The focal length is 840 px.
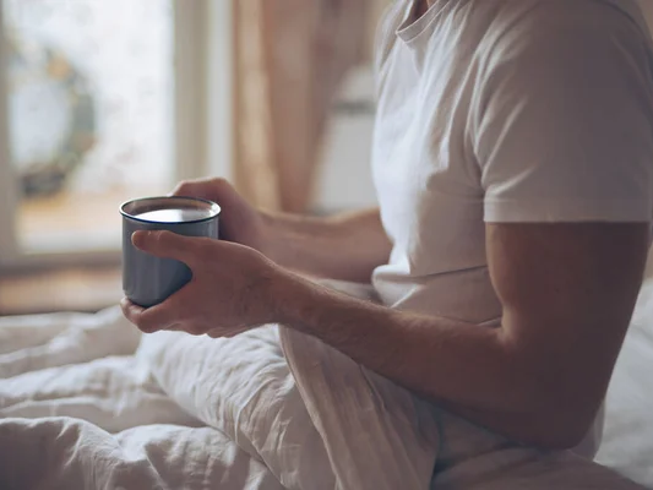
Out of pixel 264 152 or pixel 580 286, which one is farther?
pixel 264 152

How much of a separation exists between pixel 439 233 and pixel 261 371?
0.81 ft

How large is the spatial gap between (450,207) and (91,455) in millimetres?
446

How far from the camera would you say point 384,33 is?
1.15 m

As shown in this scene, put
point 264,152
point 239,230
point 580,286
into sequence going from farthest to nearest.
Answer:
point 264,152, point 239,230, point 580,286

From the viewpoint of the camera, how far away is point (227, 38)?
2.39 metres

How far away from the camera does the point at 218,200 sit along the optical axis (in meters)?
1.06

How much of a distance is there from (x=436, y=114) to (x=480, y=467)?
1.22 feet

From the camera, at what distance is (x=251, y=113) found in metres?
2.41

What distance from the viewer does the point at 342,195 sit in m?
2.69

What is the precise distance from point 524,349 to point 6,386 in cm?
61

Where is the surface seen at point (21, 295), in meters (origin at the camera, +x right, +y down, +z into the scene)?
(-0.89, 0.15, 2.45)

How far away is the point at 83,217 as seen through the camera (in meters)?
2.74

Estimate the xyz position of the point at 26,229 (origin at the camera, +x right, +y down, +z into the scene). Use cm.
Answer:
(-95, -5, 267)

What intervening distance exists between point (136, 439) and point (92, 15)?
6.29ft

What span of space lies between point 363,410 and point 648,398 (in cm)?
64

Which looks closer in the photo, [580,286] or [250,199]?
[580,286]

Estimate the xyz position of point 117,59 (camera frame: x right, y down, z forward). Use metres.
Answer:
(-0.65, -0.57, 2.61)

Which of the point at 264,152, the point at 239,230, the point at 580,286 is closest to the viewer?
the point at 580,286

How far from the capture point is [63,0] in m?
2.49

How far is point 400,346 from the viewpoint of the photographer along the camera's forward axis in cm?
84

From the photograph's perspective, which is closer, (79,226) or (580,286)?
(580,286)

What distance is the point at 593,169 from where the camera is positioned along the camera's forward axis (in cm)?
75
